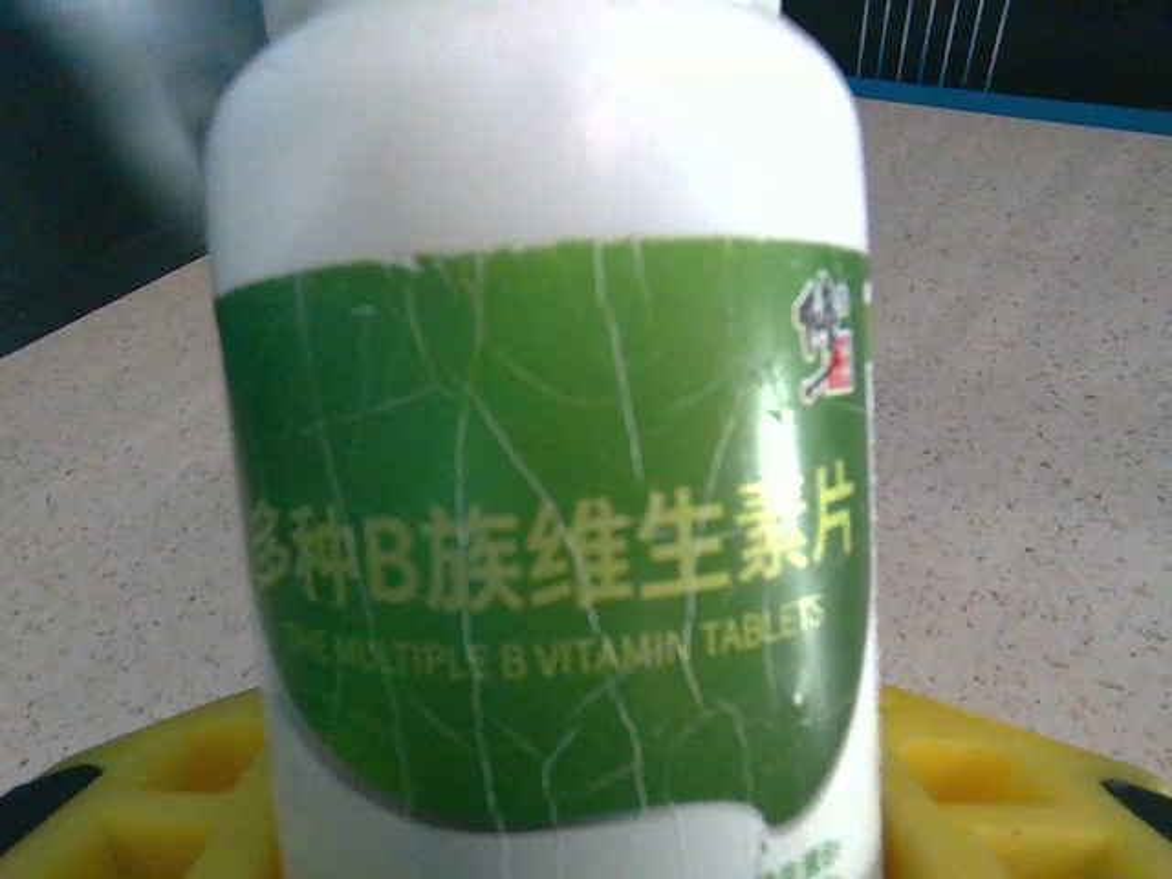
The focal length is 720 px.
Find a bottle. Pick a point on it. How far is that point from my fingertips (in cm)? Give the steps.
Where the fingertips would meet: pixel (595, 700), depth ≈ 9.3 cm
Bottle: pixel (539, 248), depth ≈ 4.6 cm
Forward = object depth − fingertip depth = 4.6 − 9.3 = -4.7 cm
Right of the fingertips ≈ -0.4 cm
Down from the fingertips ≈ -4.7 cm
Straight-line distance = √(forward² + right² + down²) = √((-4.7)² + (-0.4)² + (-4.7)²) = 6.7 cm
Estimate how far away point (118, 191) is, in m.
0.483
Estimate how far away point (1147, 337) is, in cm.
32.9
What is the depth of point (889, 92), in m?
0.604
